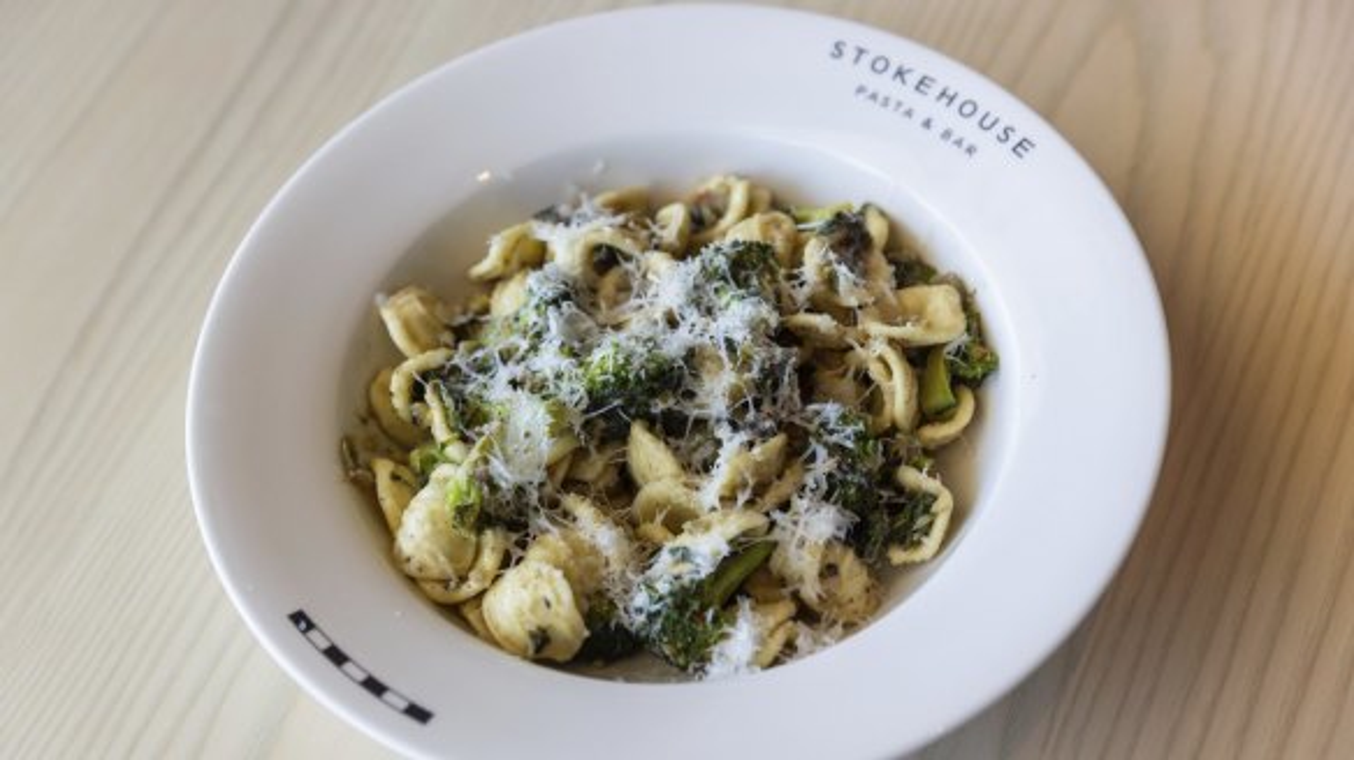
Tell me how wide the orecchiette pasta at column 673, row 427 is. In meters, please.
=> roughly 0.174 m
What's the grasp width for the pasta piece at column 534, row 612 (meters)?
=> I'd put it at 0.027 m.
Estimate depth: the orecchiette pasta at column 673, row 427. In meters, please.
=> I'd estimate 0.526 m.
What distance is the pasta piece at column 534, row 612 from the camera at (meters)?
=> Looks like 0.488 m.
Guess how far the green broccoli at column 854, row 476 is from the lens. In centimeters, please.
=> The green broccoli at column 854, row 476 sits about 50.9 cm away.
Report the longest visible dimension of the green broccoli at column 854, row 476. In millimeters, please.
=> close to 43 mm
